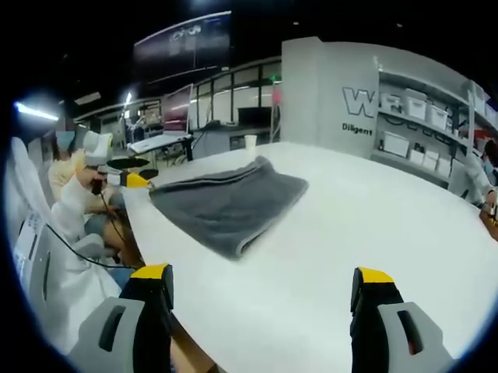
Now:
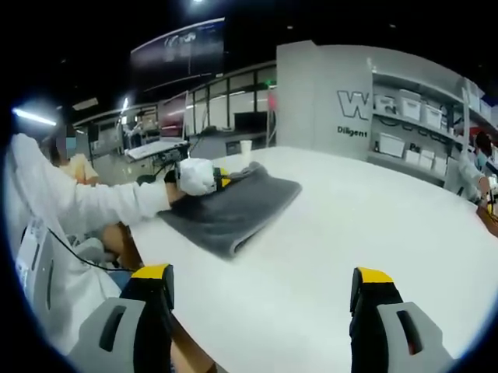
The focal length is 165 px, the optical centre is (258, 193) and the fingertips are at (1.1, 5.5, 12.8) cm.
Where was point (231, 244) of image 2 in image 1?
[238, 244]
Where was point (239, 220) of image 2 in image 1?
[245, 218]
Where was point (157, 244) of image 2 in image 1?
[159, 241]
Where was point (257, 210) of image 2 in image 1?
[263, 207]
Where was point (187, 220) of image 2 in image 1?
[190, 217]
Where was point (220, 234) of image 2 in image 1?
[225, 232]
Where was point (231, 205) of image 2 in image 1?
[236, 202]
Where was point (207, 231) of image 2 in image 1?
[211, 229]
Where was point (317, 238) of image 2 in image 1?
[325, 239]
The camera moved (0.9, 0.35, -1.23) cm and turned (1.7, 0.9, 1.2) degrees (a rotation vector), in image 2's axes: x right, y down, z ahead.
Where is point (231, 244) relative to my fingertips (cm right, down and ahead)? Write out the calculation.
In image 1: (238, 244)
Lens distortion: small
Corrected for the turn = (238, 244) rotated by (-1.7, -0.9, -1.2) degrees = (236, 250)
Parallax in y = 250 - 244 = 6 px, too small to triangulate
Estimated depth: about 25.6 cm
Right of the camera: about -4.4 cm
Down from the camera: about 8.3 cm
From the fingertips = (right, down, depth) - fingertips = (-4.4, 8.3, 25.6) - (1.1, 5.5, 12.8) = (-5.5, 2.8, 12.8) cm
Would closing now pinch that exact spot? no
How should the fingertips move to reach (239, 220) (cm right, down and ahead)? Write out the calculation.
In image 1: (245, 218)
Lens distortion: small
Corrected for the turn = (245, 218) rotated by (-1.7, -0.9, -1.2) degrees = (243, 223)
Parallax in x = 243 - 239 = 4 px, too small to triangulate
Estimated depth: about 32.4 cm
Right of the camera = (x - centre x) * depth / focal length = (239 - 258) * 32.4 / 165 = -3.7 cm
Down from the camera = (y - centre y) * depth / focal length = (220 - 193) * 32.4 / 165 = 5.3 cm
From the fingertips = (right, down, depth) - fingertips = (-3.7, 5.3, 32.4) - (1.1, 5.5, 12.8) = (-4.8, -0.2, 19.6) cm
Would closing now pinch that exact spot? no
